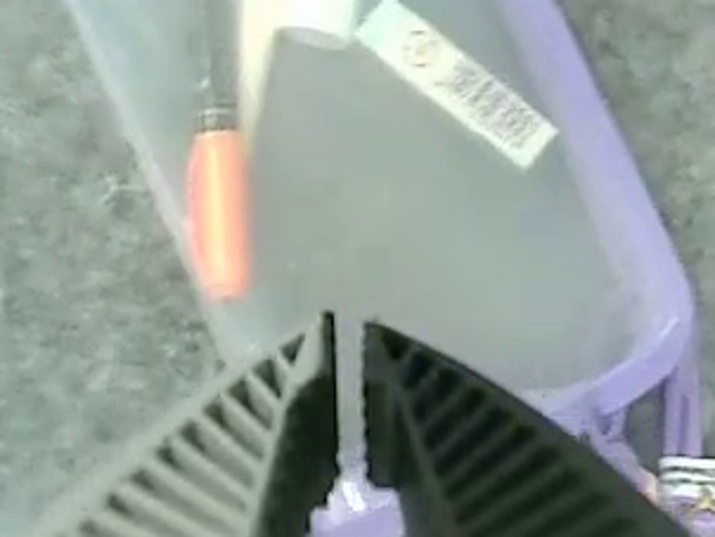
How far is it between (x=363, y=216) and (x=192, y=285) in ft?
0.164

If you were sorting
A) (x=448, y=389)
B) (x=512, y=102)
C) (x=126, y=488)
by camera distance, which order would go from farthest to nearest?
1. (x=512, y=102)
2. (x=448, y=389)
3. (x=126, y=488)

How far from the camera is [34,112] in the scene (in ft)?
0.929

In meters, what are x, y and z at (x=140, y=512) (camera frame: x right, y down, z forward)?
(-0.019, 0.021, 0.098)

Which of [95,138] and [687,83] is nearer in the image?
[95,138]

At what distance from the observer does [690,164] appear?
317 mm

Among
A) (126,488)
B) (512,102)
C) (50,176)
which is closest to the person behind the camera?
(126,488)

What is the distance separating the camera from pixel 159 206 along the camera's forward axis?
11.36 inches

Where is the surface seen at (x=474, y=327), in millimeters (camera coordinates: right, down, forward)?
(33, 17, 304)

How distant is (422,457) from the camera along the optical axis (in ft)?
0.363

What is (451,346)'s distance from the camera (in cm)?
30.3

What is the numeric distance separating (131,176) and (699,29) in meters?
0.176

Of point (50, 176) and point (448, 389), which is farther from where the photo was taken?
point (50, 176)

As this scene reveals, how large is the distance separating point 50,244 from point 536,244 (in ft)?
0.438

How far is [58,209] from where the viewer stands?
28.4 centimetres

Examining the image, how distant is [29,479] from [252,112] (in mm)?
110

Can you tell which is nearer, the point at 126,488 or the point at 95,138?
the point at 126,488

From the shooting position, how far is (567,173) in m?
0.310

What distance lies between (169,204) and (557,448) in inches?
7.74

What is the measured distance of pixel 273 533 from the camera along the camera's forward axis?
3.91 inches

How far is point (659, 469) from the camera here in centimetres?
31.4

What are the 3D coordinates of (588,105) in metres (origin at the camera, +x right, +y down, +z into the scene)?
(0.069, -0.048, 0.311)

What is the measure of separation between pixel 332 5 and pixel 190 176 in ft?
0.203
